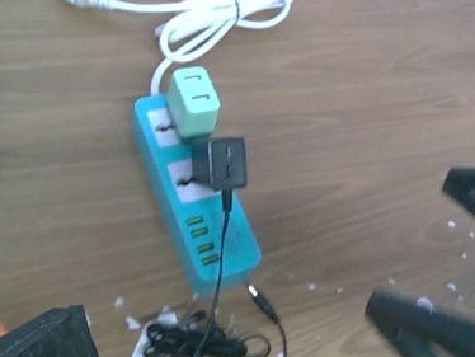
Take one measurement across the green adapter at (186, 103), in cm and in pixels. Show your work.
Physical size: about 3.9 cm
Edges: (169, 108), (218, 96)
Size in the image = sqrt((218 - 169)^2 + (108 - 96)^2) = 50 px
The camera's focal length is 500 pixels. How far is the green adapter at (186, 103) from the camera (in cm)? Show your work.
Depth = focal length * physical size / size in the image = 500 * 3.9 / 50 = 39.0 cm
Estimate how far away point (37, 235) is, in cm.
34.2
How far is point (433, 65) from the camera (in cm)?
59.9
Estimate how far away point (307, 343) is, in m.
0.369
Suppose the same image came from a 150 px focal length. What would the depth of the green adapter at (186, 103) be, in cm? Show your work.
Depth = focal length * physical size / size in the image = 150 * 3.9 / 50 = 11.7 cm
